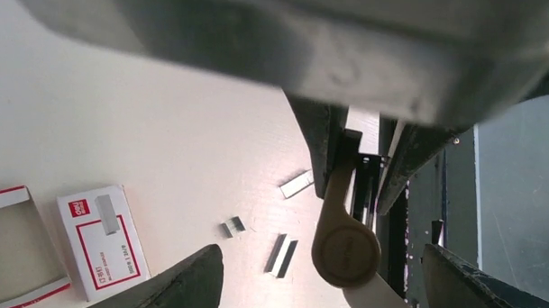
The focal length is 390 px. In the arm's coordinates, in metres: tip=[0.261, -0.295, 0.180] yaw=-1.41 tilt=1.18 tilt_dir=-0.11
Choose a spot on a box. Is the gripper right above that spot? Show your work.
Box: at (95, 212)
Where the gripper would land: (322, 253)
Error right in the picture ≈ -0.073 m
Error up in the picture ≈ 0.036 m
Picture right, in the arm's axes = (cos(yaw), sin(yaw)) = (cos(-1.41), sin(-1.41)) = (0.160, -0.987)
Picture up, in the arm's axes = (-sin(yaw), cos(yaw)) = (0.987, 0.160)
Move = error right × picture right + error up × picture up = -0.073 × (0.160, -0.987) + 0.036 × (0.987, 0.160) = (0.024, 0.078) m
Target = tip + move = (0.261, -0.295) + (0.024, 0.078) = (0.285, -0.217) m
Length of the move = √(0.024² + 0.078²) = 0.082 m
Lined up (within 0.02 m)? 0.082 ≥ 0.02, so no
